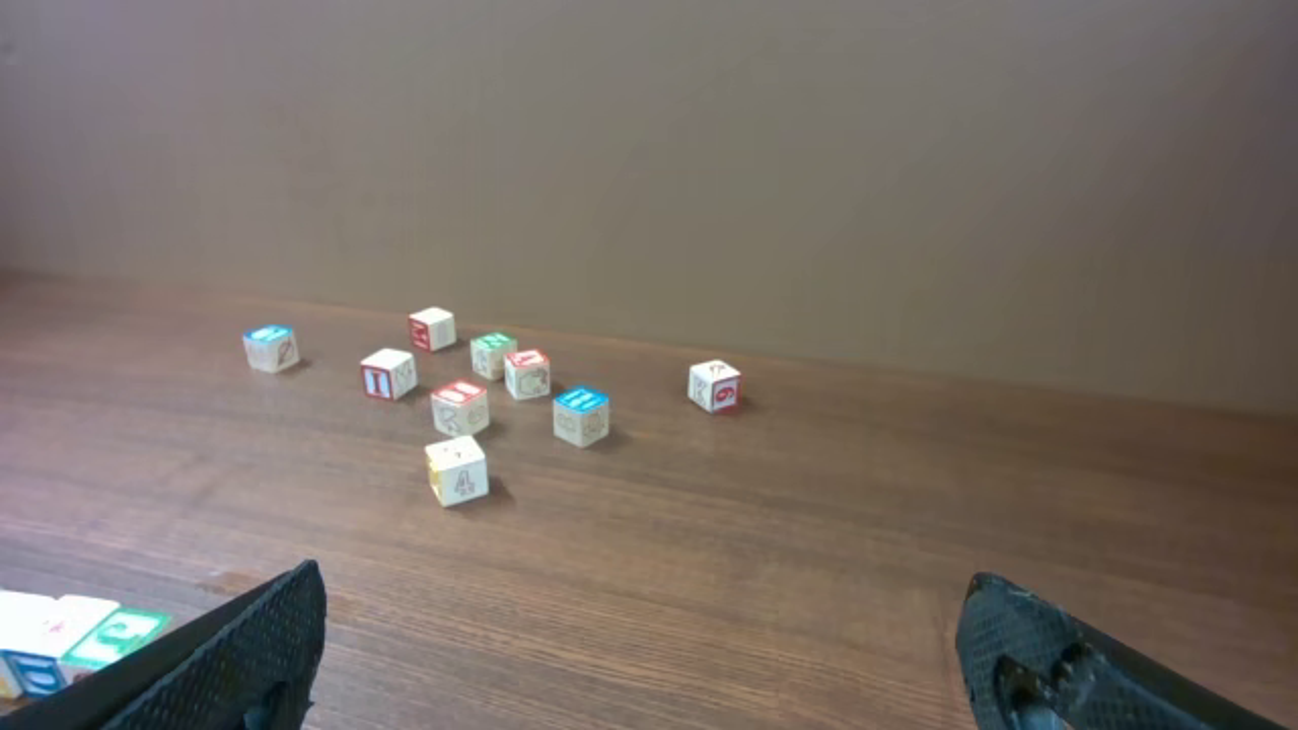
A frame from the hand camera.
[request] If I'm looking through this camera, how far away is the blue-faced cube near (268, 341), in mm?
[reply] Roughly 562 millimetres from the viewpoint.
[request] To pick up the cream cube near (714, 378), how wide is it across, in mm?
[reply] The cream cube near (714, 378): about 41 millimetres.
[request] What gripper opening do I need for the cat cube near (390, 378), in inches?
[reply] Around 1.6 inches across.
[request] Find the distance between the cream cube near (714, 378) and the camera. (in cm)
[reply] Its depth is about 51.7 centimetres.
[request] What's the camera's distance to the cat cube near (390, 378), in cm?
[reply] Estimated at 52.4 centimetres.
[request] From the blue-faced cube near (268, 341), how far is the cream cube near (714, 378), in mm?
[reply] Roughly 382 millimetres in a straight line.
